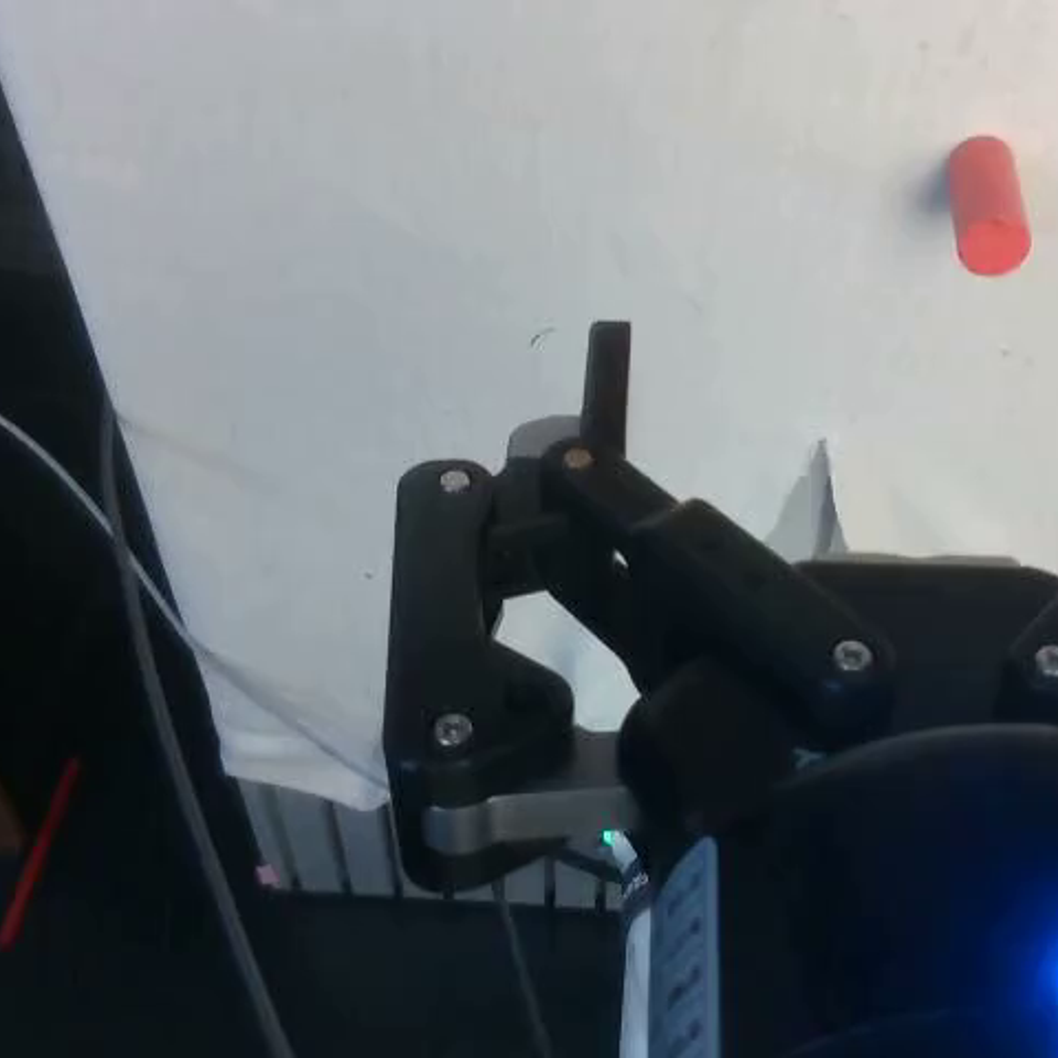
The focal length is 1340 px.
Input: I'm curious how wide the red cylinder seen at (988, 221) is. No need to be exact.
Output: 3 centimeters.
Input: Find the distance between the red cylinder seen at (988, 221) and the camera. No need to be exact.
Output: 53 centimeters.
